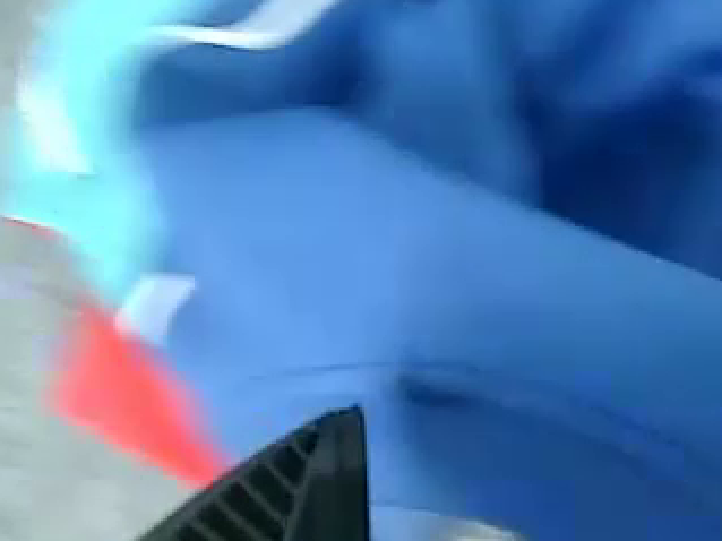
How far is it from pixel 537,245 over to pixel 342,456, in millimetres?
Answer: 41
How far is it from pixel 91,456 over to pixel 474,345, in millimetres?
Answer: 201
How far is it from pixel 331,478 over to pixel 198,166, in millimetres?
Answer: 57
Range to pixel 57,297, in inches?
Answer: 12.5
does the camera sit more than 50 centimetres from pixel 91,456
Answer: no
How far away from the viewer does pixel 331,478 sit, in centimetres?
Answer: 11.9
